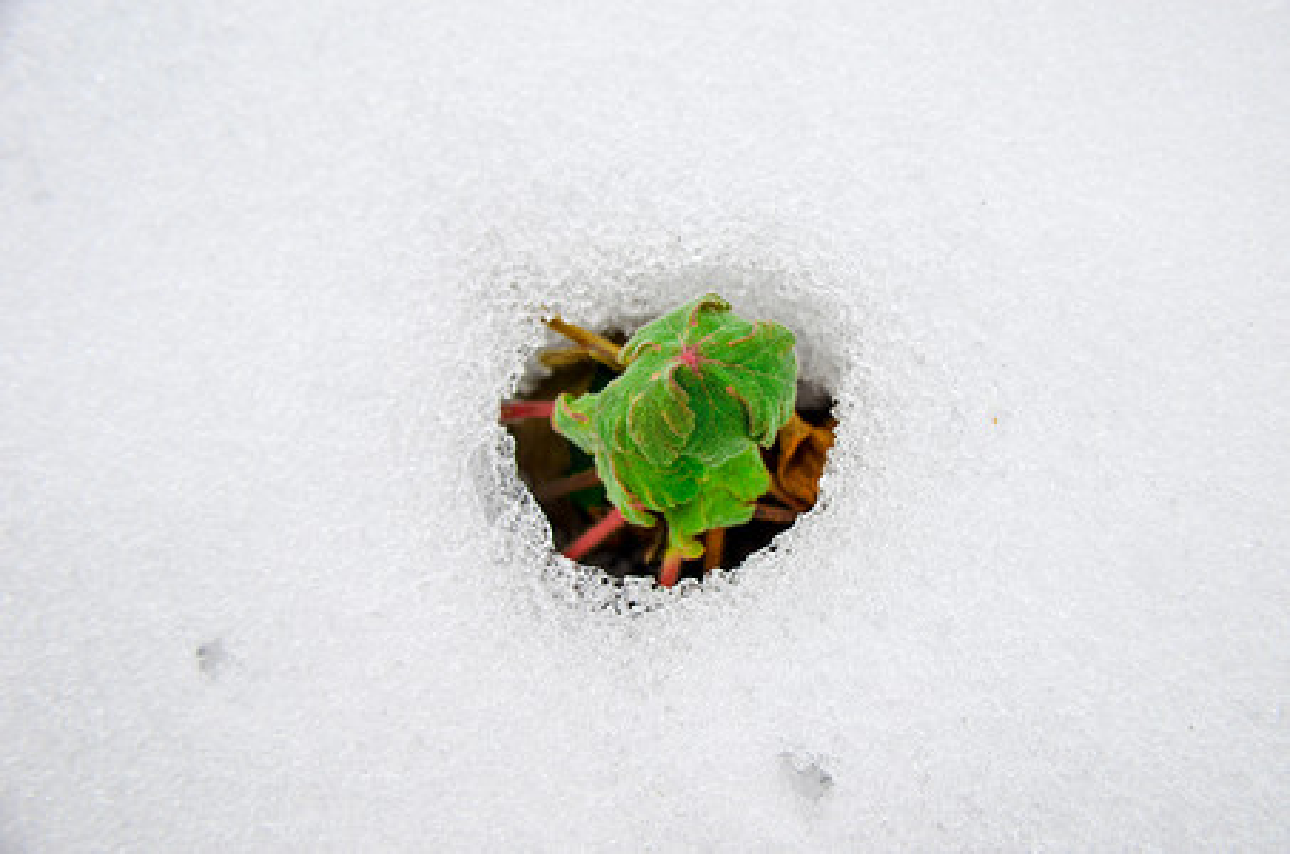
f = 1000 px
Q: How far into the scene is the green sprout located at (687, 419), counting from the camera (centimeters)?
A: 22.7cm
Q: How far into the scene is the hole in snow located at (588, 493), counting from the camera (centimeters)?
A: 30.1cm
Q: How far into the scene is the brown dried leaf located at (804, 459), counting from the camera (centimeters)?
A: 28.9cm
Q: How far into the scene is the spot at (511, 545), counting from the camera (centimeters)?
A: 26.0cm
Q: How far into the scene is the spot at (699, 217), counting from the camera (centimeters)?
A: 27.0cm
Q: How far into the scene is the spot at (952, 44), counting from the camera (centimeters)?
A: 27.5cm
